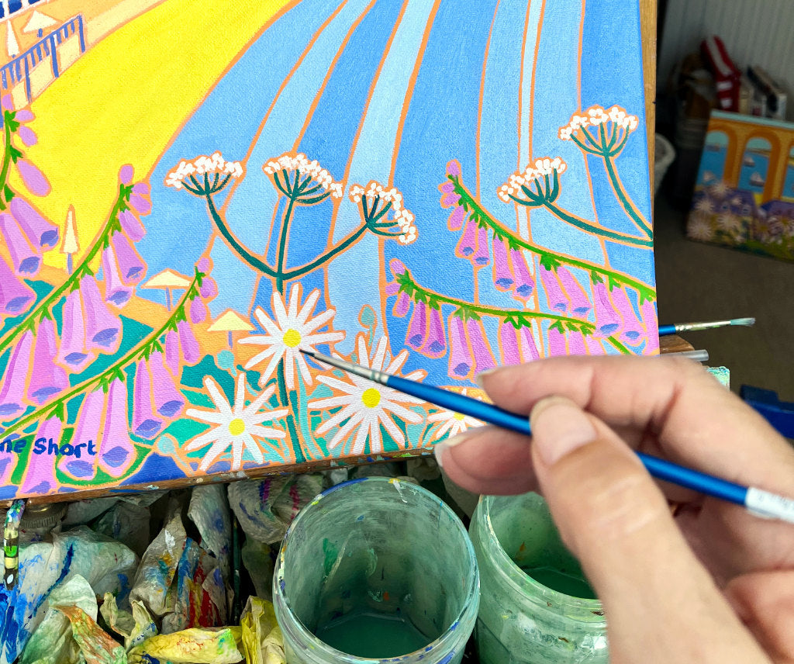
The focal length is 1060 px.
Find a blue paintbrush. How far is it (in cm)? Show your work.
Location: (702, 326)
Edge pixels: (659, 330), (754, 321)
Span in the image = √((754 − 659)² + (330 − 321)²) = 95 px
Real span ≈ 4.5 cm
Depth = focal length × real span ÷ span in the image = 1060 × 4.5 ÷ 95 = 50.2 cm
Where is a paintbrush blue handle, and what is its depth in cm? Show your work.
Location: (523, 427)
Edge pixels: (386, 382), (745, 496)
Span in the image = √((745 − 386)² + (496 − 382)²) = 377 px
Real span ≈ 13.7 cm
Depth = focal length × real span ÷ span in the image = 1060 × 13.7 ÷ 377 = 38.5 cm
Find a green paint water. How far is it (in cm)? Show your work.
Location: (372, 634)
Edge pixels: (315, 631), (432, 639)
Span in the image = √((432 − 315)² + (639 − 631)²) = 117 px
Real span ≈ 5.2 cm
Depth = focal length × real span ÷ span in the image = 1060 × 5.2 ÷ 117 = 47.1 cm
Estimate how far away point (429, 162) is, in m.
0.464
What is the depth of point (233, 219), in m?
0.452
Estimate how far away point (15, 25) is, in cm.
41.5
